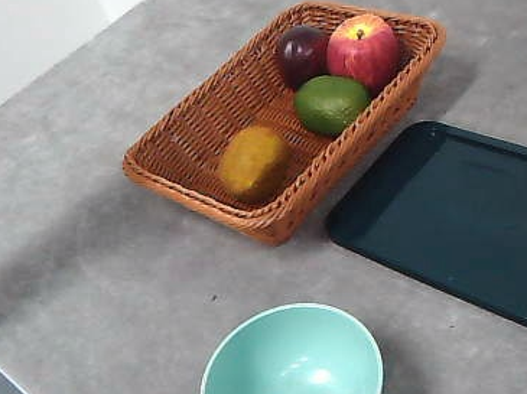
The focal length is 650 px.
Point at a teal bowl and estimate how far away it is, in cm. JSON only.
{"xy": [299, 355], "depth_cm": 45.9}
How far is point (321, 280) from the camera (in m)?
0.53
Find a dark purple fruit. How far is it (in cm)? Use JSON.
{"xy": [302, 45], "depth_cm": 63.6}
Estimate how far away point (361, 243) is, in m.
0.54
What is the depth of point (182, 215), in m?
0.62
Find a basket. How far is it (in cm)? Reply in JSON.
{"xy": [173, 160], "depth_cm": 63.1}
